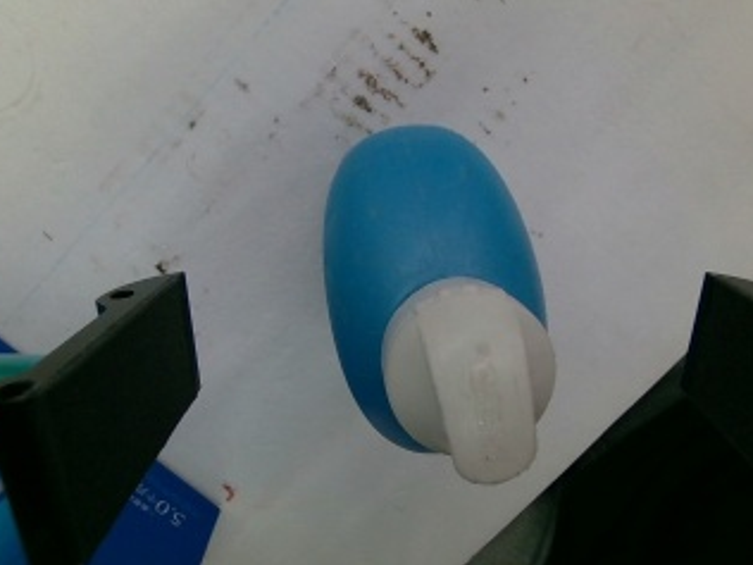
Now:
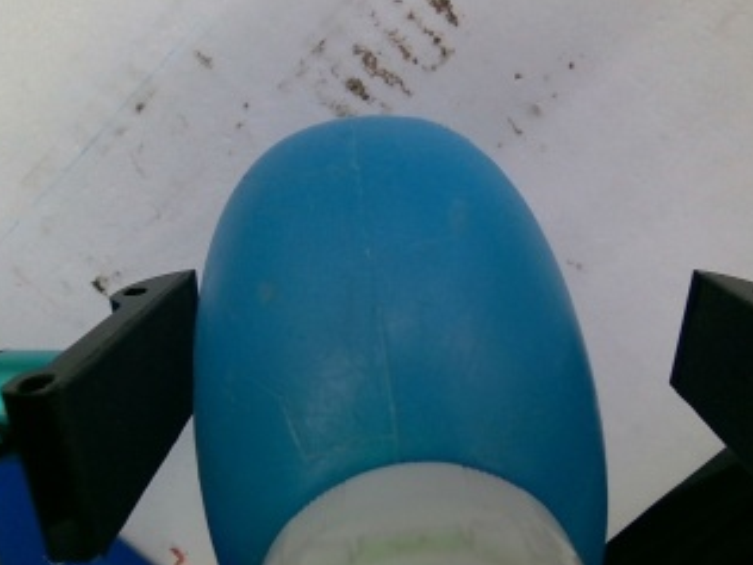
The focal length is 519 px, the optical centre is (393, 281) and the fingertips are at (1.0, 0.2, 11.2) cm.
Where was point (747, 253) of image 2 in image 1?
[668, 217]
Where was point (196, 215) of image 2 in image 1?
[238, 208]
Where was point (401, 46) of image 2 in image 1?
[395, 70]
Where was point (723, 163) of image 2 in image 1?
[644, 149]
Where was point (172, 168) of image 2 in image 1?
[219, 171]
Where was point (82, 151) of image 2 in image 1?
[146, 161]
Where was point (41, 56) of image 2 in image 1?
[114, 87]
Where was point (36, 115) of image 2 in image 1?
[110, 134]
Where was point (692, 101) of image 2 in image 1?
[618, 103]
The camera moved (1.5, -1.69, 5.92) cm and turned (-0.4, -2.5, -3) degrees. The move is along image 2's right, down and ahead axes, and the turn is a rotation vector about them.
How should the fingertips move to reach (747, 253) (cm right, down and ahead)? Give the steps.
Match in image 1: (668, 217)
Lens distortion: small
Corrected for the turn = (668, 217) rotated by (0.4, 2.5, 3) degrees = (701, 227)
Shift in x = 701 − 747 = -46 px
Pixels from centre = 701 − 393 = 308 px
Depth = (focal length × move right − pixels from centre × move ahead) ÷ shift = (519 × 1.5 − 308 × 5.92) ÷ (-46) = (778.5 − 1823.36) ÷ (-46) = -1044.86 ÷ (-46) = 22.7 cm
Right of the camera ≈ 15.7 cm
Down from the camera ≈ -1.2 cm
From the fingertips = (right, down, depth) − fingertips = (15.7, -1.2, 22.7) − (1.0, 0.2, 11.2) = (14.7, -1.4, 11.5) cm
Would the fingertips close on that exact spot? no
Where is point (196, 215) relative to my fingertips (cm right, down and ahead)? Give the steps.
Match in image 1: (238, 208)
Lens distortion: small
Corrected for the turn = (238, 208) rotated by (0.4, 2.5, 3) degrees = (266, 198)
Shift in x = 266 − 196 = 70 px
Pixels from centre = 266 − 393 = -127 px
Depth = (focal length × move right − pixels from centre × move ahead) ÷ shift = (519 × 1.5 − (-127) × 5.92) ÷ 70 = (778.5 − (-751.84)) ÷ 70 = 1530.34 ÷ 70 = 21.9 cm
Right of the camera = (x − centre x) × depth ÷ focal length = (196 − 393) × 21.9 ÷ 519 = -8.3 cm
Down from the camera = (y − centre y) × depth ÷ focal length = (215 − 281) × 21.9 ÷ 519 = -2.8 cm
From the fingertips = (right, down, depth) − fingertips = (-8.3, -2.8, 21.9) − (1.0, 0.2, 11.2) = (-9.3, -3.0, 10.7) cm
Would the fingertips close on that exact spot? no
